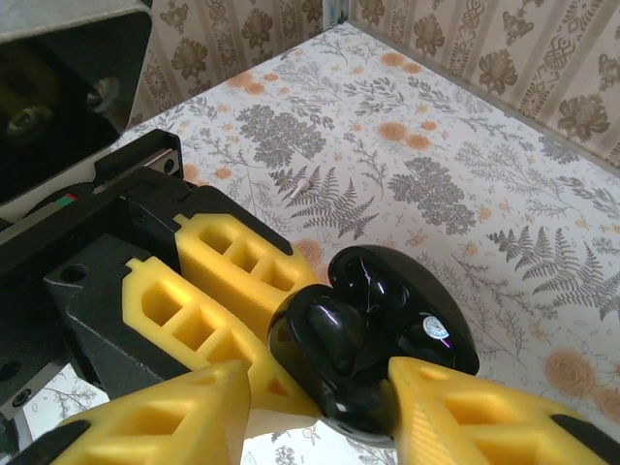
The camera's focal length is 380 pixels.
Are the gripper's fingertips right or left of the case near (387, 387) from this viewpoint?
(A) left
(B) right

(A)

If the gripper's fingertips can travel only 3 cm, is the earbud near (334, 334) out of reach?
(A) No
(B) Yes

(A)

